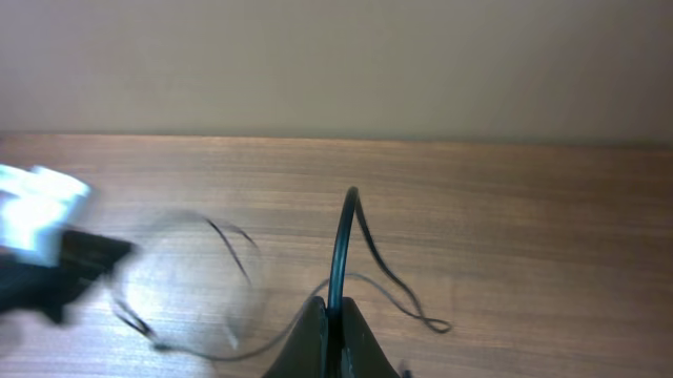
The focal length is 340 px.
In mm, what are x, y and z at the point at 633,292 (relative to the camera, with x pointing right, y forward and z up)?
(444, 500, -155)

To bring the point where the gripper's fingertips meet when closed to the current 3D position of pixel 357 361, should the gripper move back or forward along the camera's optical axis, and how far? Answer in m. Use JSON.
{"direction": "back", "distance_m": 0.035}

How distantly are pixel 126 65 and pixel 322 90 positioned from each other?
36.2 centimetres

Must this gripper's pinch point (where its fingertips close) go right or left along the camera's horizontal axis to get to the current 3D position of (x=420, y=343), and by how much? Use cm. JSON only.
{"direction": "right", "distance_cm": 12.1}

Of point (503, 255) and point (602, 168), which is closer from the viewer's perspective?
point (503, 255)

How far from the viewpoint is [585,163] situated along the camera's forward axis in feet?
2.11

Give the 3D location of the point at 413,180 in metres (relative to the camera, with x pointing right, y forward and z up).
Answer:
(0.151, 0.641, 0.015)

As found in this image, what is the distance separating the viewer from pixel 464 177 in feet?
2.09

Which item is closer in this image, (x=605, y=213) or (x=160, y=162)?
(x=605, y=213)

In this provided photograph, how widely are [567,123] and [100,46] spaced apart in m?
0.87

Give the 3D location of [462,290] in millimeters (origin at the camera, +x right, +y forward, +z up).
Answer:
(195, 514, -155)

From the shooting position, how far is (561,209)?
0.59 meters

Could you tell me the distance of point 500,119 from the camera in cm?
65.4

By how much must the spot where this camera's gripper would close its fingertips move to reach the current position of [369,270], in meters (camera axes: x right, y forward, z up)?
(0.058, 0.446, -0.096)

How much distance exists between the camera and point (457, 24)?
20.24 inches

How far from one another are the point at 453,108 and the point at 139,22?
56.4 centimetres

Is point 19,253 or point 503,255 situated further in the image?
point 503,255

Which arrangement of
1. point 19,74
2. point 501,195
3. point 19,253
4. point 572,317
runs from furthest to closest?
1. point 19,74
2. point 501,195
3. point 572,317
4. point 19,253

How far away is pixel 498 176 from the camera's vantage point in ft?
2.09

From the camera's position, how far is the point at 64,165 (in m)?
0.71

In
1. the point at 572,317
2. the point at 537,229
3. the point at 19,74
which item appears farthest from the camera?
the point at 19,74

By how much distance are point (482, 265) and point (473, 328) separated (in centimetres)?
10.1

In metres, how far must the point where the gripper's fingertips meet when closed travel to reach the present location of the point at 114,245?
0.35

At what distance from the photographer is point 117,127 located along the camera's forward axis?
0.76 m

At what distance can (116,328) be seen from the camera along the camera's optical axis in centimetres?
50.7

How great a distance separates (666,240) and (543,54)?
1.184ft

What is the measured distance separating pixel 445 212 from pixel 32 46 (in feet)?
2.60
